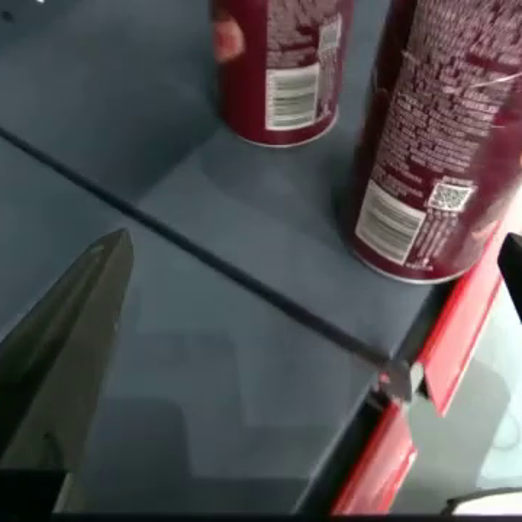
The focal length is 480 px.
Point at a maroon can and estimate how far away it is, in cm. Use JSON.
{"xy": [279, 36], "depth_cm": 19.8}
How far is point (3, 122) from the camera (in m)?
0.261
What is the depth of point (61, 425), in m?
0.083
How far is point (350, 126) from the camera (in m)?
0.261
